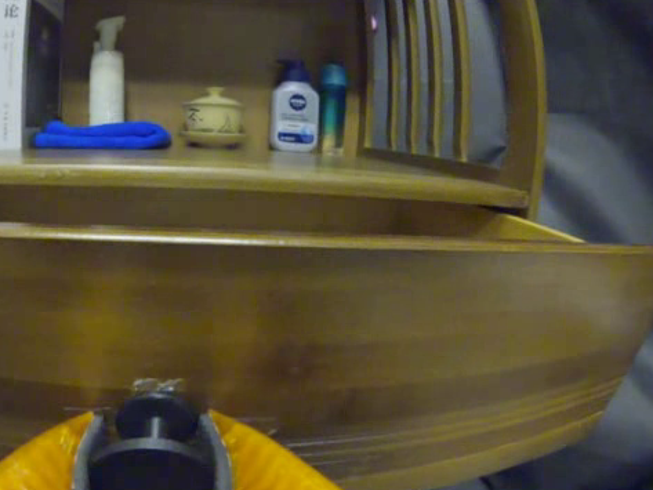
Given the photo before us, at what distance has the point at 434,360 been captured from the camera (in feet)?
0.572

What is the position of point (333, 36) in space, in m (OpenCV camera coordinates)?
(0.036, -0.337, 0.581)

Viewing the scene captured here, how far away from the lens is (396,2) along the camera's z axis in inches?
18.69

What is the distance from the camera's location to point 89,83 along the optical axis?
49.1 centimetres

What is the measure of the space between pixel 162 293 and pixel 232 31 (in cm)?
54.1

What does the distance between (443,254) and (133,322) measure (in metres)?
0.111

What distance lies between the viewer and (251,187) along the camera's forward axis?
0.841 ft

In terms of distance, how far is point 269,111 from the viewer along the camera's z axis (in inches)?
22.97

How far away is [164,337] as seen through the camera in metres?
0.132

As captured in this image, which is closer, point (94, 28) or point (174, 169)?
point (174, 169)

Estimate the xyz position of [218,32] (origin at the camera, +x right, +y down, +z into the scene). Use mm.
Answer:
(-122, -332, 530)

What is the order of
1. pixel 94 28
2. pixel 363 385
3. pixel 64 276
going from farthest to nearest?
pixel 94 28
pixel 363 385
pixel 64 276

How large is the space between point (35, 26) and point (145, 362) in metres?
0.446

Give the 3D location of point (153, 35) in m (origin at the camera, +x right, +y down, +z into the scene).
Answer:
(-0.205, -0.326, 0.501)

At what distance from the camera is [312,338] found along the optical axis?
15.1 centimetres

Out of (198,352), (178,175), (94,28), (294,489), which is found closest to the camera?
(294,489)

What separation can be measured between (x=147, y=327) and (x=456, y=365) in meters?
0.128

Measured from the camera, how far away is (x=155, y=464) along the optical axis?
0.095 meters

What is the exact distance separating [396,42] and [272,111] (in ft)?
0.663

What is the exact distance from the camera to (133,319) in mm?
127

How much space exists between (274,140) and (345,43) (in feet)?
0.677

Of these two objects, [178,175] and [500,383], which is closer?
[500,383]

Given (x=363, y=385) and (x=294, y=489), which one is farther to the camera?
(x=363, y=385)
